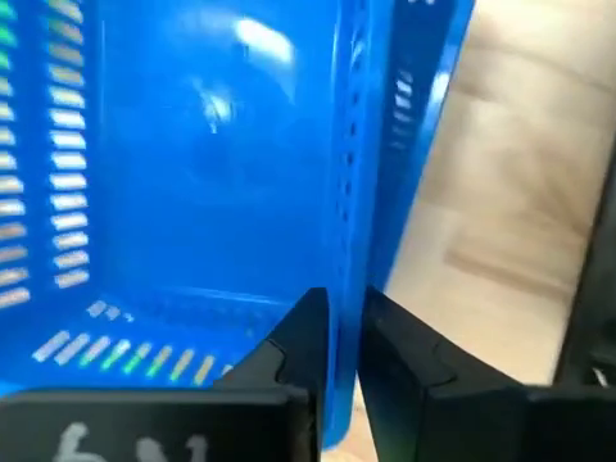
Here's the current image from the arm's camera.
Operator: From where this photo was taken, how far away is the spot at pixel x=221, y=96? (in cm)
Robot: 16.2cm, roughly.
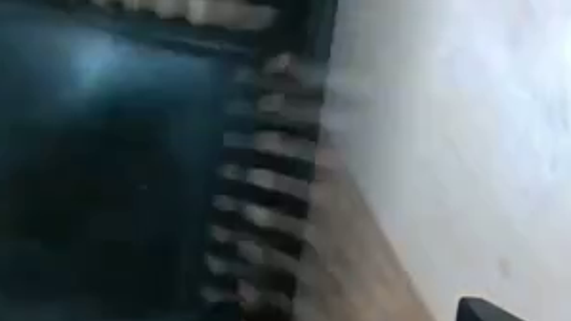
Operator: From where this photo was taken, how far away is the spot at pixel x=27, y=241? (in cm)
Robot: 14.7cm, roughly.
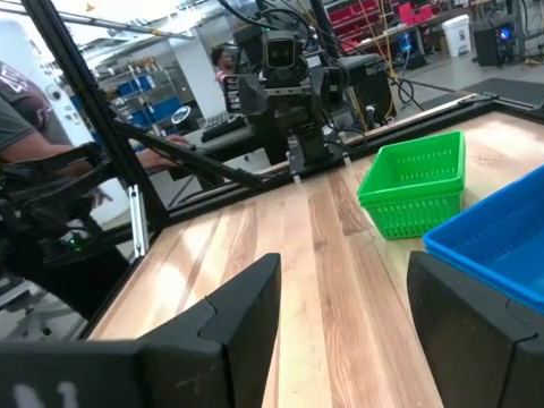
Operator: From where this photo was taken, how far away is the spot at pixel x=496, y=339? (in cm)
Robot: 5.9cm, roughly.
